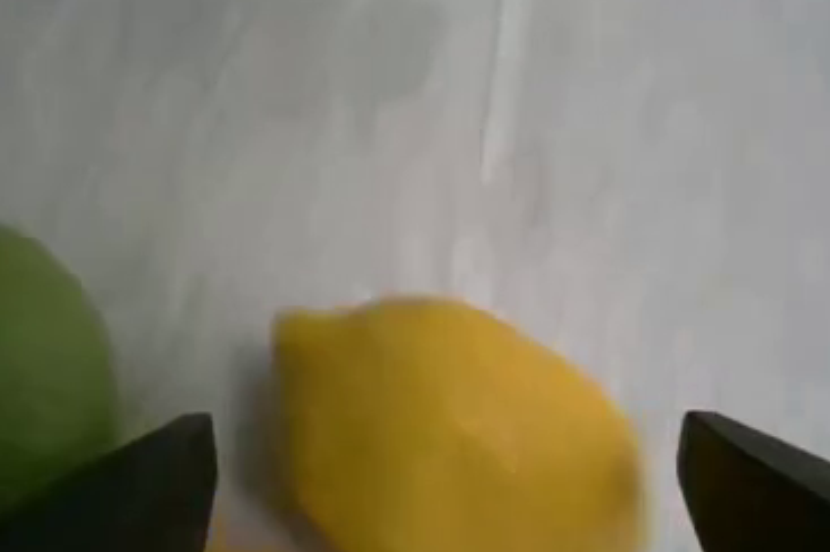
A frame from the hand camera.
Input: The distance from the gripper fingertips to the yellow lemon located at (451, 467) is what (millimeters)? A rough figure will do.
Output: 4
